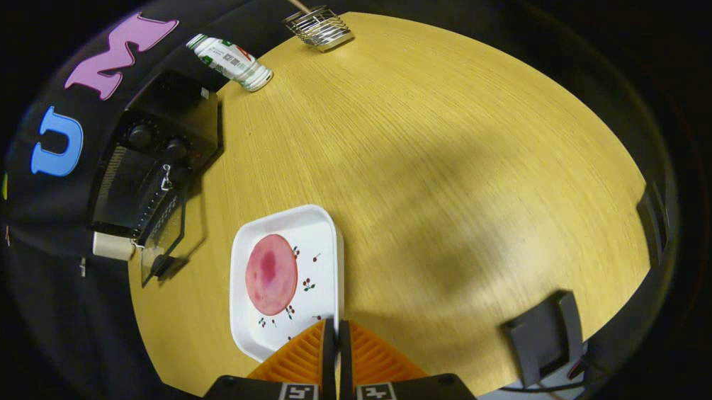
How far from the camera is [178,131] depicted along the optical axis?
248 mm

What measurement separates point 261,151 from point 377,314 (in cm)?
26.6

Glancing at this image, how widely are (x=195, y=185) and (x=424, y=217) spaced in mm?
389

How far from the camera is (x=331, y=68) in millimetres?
294

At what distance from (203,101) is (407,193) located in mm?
417

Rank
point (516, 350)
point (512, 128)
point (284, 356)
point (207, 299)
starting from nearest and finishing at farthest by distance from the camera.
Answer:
1. point (284, 356)
2. point (516, 350)
3. point (512, 128)
4. point (207, 299)

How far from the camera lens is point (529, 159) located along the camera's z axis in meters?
0.15

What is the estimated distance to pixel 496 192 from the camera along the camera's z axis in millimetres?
161

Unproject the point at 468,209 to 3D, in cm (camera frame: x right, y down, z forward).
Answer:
(8.8, 0.6, 16.7)

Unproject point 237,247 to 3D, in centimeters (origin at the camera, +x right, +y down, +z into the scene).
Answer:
(-12.2, 5.3, 21.2)

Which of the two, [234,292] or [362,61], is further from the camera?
[362,61]

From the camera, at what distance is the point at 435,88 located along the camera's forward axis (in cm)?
21.2

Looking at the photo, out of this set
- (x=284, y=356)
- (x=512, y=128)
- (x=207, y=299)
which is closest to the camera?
(x=284, y=356)

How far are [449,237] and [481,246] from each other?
27mm

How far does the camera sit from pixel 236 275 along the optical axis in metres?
0.20

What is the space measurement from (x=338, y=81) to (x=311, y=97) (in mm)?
44

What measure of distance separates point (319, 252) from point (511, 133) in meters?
0.21

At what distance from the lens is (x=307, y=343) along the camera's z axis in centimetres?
9.9

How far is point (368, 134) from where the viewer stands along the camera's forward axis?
22.6 cm

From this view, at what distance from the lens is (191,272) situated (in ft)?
0.92

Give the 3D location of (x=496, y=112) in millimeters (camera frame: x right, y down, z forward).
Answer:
(135, -101, 178)

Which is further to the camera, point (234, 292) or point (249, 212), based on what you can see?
point (249, 212)

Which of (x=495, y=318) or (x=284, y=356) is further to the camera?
(x=495, y=318)
